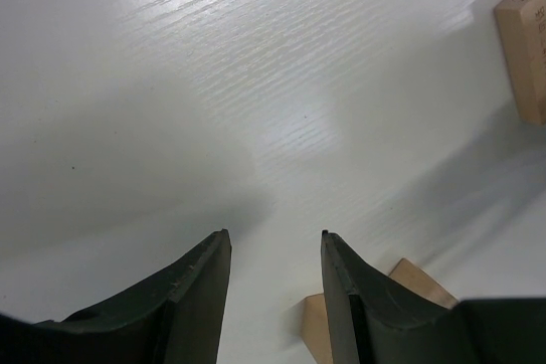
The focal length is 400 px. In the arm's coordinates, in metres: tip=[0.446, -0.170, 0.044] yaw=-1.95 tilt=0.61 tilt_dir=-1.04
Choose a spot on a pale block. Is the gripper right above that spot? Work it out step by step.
Pale block: at (527, 15)
Where the gripper would land: (245, 205)
Gap right in the image ≈ 0.138 m
Gap up in the image ≈ 0.080 m
Image right, in the arm's axes = (cos(yaw), sin(yaw)) = (cos(-1.95), sin(-1.95)) = (-0.370, -0.929)
Image up, in the arm's axes = (-sin(yaw), cos(yaw)) = (0.929, -0.370)
Move = gap right · image right + gap up · image up = 0.138 · (-0.370, -0.929) + 0.080 · (0.929, -0.370) = (0.023, -0.158) m
Goal = tip + move = (0.446, -0.170) + (0.023, -0.158) = (0.469, -0.328) m
Distance to move = √(0.023² + (-0.158)²) = 0.160 m
Lined up (within 0.02 m)? 0.160 ≥ 0.02, so no
